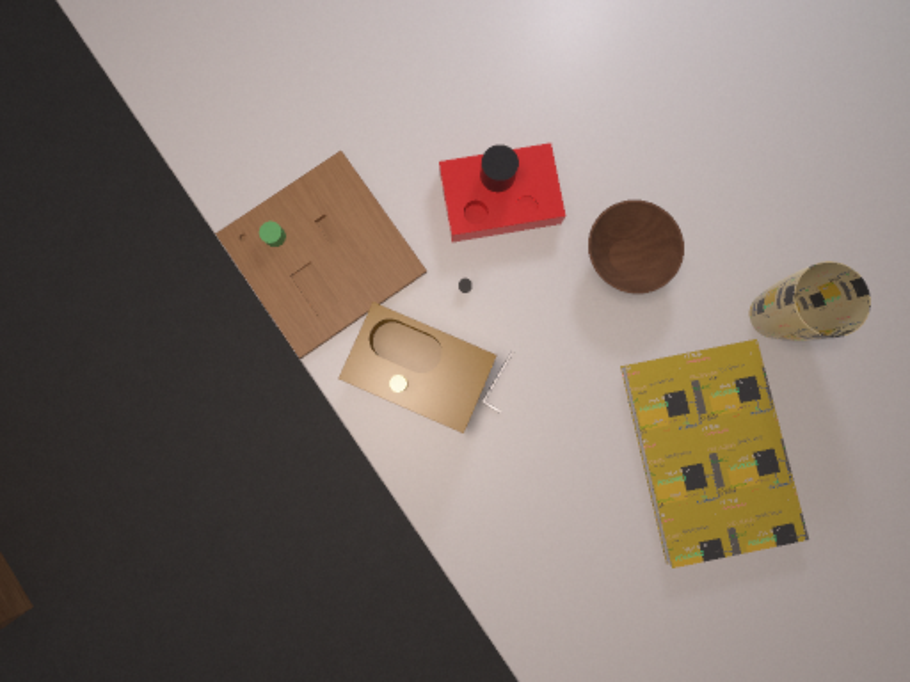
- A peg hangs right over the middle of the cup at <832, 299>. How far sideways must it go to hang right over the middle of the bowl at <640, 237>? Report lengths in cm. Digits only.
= 20.0
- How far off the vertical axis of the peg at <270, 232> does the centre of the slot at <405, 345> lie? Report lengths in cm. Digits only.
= 22.4
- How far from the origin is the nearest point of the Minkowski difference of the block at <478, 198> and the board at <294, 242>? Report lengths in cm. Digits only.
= 4.8
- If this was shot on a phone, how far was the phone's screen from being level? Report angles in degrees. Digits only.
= 6
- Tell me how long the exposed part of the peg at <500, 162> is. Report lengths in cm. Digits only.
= 3.7
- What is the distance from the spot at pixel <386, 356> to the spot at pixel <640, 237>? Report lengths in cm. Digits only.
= 35.2
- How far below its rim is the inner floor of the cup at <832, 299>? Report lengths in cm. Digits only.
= 10.7
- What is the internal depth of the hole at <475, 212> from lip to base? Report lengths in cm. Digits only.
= 1.7
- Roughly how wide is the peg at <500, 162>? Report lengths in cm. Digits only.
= 4.4
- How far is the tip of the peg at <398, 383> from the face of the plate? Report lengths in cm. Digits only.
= 1.5
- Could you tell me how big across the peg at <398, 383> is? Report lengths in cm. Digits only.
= 1.9
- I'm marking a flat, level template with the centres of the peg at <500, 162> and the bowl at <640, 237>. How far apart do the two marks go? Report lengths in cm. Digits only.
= 18.9
